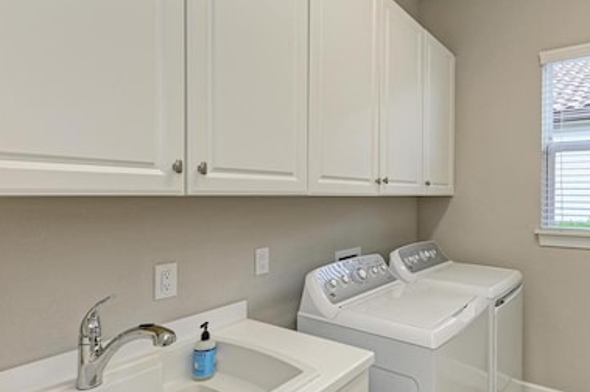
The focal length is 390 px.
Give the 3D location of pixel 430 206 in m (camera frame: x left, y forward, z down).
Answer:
(-1.02, 2.80, 0.08)

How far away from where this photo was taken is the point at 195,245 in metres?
1.52

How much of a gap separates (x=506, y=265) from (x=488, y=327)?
81 centimetres

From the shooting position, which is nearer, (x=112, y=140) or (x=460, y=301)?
(x=112, y=140)

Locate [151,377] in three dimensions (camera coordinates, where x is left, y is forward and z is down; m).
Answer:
(0.40, 1.27, 0.53)

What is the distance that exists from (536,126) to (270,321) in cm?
196

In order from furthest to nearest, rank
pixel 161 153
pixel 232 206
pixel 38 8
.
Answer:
pixel 232 206 → pixel 161 153 → pixel 38 8

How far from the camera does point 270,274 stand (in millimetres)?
1773

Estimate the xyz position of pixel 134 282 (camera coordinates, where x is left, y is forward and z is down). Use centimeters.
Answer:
(47, 136, 27)

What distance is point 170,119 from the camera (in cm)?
105

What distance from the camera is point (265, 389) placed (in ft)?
4.17

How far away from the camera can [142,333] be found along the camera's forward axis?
1097mm

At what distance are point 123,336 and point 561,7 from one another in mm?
2759

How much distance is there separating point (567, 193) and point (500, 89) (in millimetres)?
808

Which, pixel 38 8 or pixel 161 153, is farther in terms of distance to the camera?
pixel 161 153

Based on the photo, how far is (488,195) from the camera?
96.9 inches

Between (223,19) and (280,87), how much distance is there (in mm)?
265

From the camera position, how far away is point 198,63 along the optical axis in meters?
1.09

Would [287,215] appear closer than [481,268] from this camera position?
Yes

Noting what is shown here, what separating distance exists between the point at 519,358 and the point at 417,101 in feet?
5.40

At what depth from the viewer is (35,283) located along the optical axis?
1.19 m

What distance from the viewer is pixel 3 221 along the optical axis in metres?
1.14

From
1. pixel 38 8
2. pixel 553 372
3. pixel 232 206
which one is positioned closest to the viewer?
pixel 38 8
